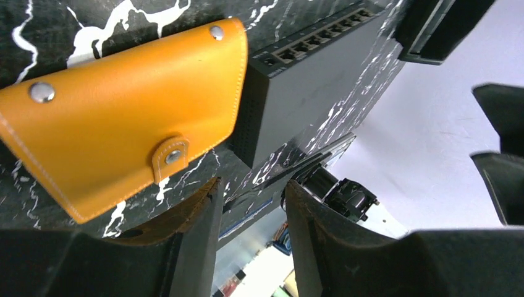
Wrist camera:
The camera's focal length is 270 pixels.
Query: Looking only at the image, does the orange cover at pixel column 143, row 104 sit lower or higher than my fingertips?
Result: The orange cover at pixel column 143, row 104 is higher in the image.
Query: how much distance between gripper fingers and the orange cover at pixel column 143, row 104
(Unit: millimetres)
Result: 70 mm from the fingertips.
